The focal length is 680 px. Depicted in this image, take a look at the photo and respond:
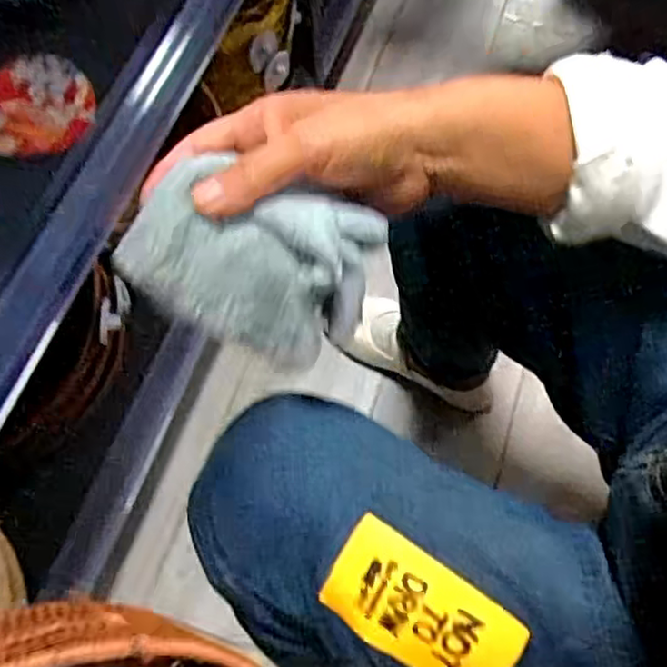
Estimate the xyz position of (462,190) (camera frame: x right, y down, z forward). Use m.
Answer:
(0.065, -0.072, 0.337)

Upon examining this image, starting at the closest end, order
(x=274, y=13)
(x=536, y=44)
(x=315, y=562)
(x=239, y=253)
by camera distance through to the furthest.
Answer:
(x=239, y=253), (x=315, y=562), (x=274, y=13), (x=536, y=44)

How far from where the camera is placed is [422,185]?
0.329 metres

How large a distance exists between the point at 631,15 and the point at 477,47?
0.279 meters

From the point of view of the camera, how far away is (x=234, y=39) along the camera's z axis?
0.763 meters

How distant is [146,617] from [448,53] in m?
1.193

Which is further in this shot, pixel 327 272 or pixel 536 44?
pixel 536 44

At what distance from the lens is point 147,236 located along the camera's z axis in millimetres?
304

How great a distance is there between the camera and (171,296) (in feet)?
1.033

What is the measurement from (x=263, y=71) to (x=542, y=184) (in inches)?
22.62

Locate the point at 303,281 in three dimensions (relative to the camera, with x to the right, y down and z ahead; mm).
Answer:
(-14, -24, 314)

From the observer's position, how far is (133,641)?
0.850ft

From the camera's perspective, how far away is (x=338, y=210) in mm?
319

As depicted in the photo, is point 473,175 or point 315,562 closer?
point 473,175

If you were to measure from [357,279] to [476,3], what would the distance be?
1156 millimetres

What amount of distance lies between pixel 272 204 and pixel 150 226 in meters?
0.055

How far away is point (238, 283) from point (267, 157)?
0.059m

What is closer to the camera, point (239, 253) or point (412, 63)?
point (239, 253)

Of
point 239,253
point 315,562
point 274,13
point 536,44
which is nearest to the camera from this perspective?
point 239,253

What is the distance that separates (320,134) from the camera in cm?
30.2

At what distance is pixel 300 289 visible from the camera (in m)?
0.317

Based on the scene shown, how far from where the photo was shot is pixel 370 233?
329mm

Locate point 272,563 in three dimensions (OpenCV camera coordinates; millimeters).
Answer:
(-33, 124, 366)
